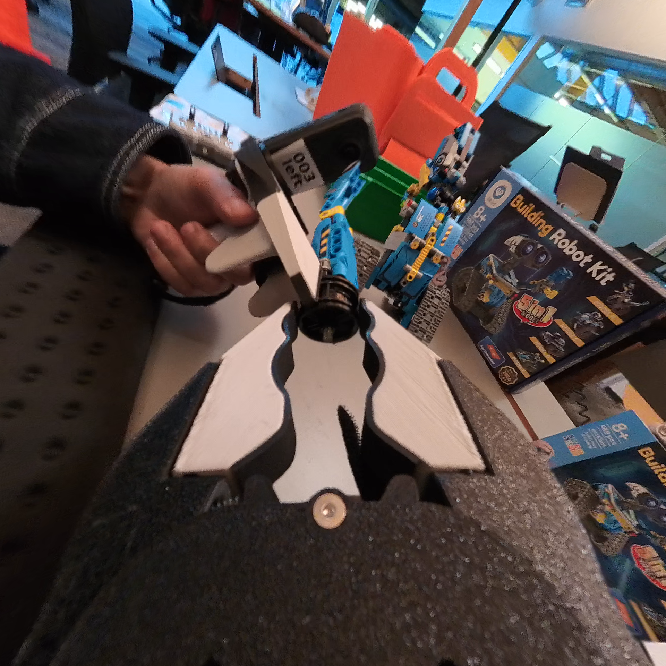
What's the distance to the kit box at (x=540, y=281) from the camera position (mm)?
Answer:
425 mm.
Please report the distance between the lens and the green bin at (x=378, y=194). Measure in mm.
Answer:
Approximately 508 mm.
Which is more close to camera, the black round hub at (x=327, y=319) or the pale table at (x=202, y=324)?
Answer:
It's the black round hub.
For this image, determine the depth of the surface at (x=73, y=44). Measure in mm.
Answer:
It's about 717 mm away.
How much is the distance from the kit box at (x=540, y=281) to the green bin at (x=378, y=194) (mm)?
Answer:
They're about 302 mm apart.
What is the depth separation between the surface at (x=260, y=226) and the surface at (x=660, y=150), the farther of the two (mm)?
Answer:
Estimated 2844 mm.
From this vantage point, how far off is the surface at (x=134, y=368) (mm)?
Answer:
It's 197 mm away.
